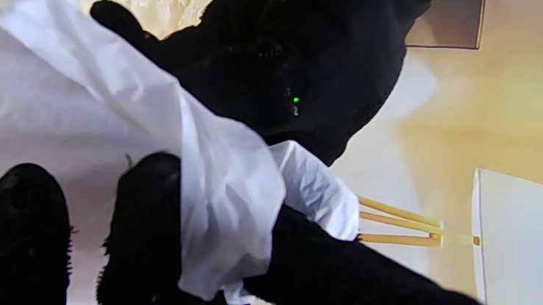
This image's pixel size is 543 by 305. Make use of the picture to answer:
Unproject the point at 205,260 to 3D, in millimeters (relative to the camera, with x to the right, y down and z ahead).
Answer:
(-14, 23, 82)

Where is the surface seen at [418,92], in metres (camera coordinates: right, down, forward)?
(0.212, -0.085, 0.627)

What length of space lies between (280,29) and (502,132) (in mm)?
565

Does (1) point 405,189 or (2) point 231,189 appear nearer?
(2) point 231,189

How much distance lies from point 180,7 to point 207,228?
1.721 ft

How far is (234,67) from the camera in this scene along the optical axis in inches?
4.53

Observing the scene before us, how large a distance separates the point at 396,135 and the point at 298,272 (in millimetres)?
546

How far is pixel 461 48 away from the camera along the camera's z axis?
2.147ft

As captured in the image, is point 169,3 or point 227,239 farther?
point 169,3

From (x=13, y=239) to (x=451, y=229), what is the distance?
525mm

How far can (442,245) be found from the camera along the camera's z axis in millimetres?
507

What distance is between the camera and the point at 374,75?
0.13 m

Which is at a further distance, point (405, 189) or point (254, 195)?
point (405, 189)

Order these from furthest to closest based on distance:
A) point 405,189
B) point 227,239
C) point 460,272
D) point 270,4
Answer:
point 405,189 → point 460,272 → point 270,4 → point 227,239

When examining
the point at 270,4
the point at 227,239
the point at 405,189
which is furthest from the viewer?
the point at 405,189

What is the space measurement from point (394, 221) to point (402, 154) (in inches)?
3.95

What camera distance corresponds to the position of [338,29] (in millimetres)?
118

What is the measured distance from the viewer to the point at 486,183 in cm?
55.1

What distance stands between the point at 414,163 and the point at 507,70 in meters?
0.21

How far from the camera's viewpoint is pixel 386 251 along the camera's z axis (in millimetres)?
507

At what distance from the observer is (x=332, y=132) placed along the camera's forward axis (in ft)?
0.46

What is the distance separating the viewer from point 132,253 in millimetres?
76

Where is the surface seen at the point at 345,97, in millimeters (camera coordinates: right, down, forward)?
(22, -16, 128)
